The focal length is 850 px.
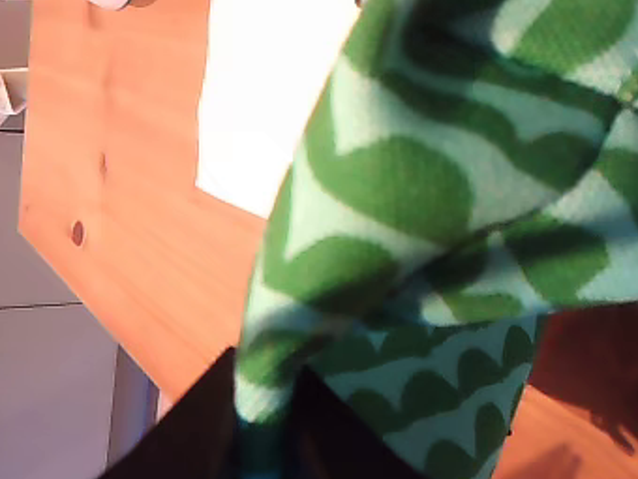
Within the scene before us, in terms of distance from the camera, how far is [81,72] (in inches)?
27.95

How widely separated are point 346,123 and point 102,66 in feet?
1.995

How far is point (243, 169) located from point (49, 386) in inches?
73.70

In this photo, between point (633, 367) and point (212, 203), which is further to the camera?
point (212, 203)

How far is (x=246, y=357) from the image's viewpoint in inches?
3.98

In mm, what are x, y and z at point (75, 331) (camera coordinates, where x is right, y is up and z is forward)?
(-629, -239, 2169)

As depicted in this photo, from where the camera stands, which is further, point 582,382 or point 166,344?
point 166,344

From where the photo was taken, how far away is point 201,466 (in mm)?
93

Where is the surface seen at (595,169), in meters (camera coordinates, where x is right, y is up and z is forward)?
(0.031, 0.008, 0.099)

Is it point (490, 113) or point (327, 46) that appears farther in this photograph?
point (327, 46)

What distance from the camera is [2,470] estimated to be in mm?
2165

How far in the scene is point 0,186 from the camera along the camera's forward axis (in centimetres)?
197.8

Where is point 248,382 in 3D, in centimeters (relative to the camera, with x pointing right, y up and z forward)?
(-0.8, -1.7, 10.2)

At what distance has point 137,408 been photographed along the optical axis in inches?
88.33

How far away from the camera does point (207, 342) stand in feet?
1.660

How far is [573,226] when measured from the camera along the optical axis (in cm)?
9.9

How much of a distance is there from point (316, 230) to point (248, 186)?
0.369 meters

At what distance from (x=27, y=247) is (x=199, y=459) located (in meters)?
2.078

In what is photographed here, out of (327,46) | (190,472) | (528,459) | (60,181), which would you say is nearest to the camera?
(190,472)

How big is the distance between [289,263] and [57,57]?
0.737 m

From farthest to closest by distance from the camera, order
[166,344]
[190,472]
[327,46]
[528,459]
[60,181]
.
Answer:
1. [60,181]
2. [166,344]
3. [327,46]
4. [528,459]
5. [190,472]

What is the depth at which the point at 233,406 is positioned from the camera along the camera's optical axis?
10.8 cm

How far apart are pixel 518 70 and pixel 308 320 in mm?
37
